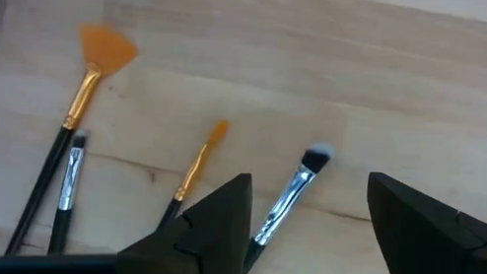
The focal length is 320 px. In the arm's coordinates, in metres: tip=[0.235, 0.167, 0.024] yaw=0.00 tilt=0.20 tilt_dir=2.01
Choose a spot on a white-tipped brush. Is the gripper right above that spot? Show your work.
White-tipped brush: at (294, 191)
Where the gripper would land: (317, 162)
Error right in the image ≈ -0.010 m
Error up in the image ≈ -0.013 m
Image right, in the arm's axes = (cos(yaw), sin(yaw)) = (cos(0.00), sin(0.00)) = (1.000, 0.000)
Image up, in the arm's axes = (-sin(yaw), cos(yaw)) = (0.000, 1.000)
Move = error right × image right + error up × image up = -0.010 × (1.000, 0.000) + (-0.013) × (0.000, 1.000) = (-0.010, -0.013) m
Target = tip + move = (0.235, 0.167) + (-0.010, -0.013) = (0.225, 0.154) m
Length of the move = √((-0.010)² + (-0.013)²) = 0.016 m
Lined up (within 0.02 m)? 0.016 < 0.02, so yes
